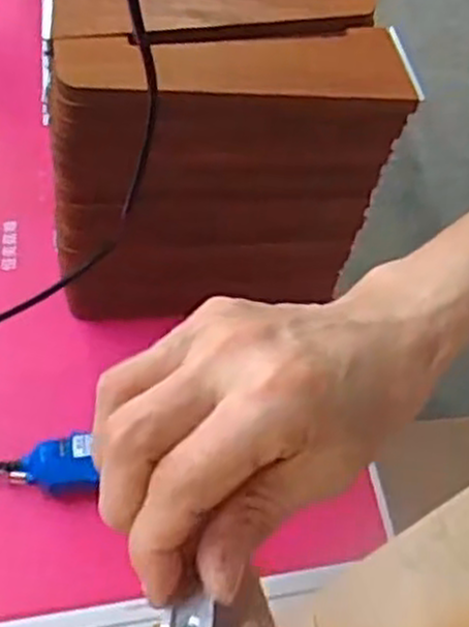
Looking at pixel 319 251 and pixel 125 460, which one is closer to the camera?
pixel 125 460

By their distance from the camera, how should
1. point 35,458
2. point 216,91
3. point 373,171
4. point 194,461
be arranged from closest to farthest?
point 194,461 → point 216,91 → point 373,171 → point 35,458

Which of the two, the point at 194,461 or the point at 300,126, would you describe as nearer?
the point at 194,461

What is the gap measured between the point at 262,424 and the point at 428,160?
179.9 cm

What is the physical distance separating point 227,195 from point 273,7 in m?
0.15

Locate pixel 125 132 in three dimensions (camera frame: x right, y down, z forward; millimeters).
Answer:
(-78, -130, 561)

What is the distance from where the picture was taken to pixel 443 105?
2002 millimetres

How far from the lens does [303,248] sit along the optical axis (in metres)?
0.70

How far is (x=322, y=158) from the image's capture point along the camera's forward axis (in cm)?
60.2

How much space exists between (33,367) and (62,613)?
218 millimetres

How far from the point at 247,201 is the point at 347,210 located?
0.283 ft

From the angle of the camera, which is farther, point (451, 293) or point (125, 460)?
point (451, 293)

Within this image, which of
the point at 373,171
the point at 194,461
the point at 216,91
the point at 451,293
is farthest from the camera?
the point at 373,171

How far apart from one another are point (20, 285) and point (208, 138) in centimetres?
30.6

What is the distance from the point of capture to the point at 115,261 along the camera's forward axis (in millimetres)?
683

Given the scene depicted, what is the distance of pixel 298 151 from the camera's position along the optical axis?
0.59 meters

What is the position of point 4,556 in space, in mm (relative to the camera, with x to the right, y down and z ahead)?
(-177, 182, 669)

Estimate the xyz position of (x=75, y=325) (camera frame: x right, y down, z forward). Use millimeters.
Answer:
(-148, 7, 770)

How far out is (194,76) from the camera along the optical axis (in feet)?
1.73

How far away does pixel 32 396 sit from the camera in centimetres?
77.6

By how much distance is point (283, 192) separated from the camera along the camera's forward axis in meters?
0.64

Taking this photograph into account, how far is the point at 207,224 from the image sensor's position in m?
0.66

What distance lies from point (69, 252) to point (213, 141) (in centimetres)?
17.0
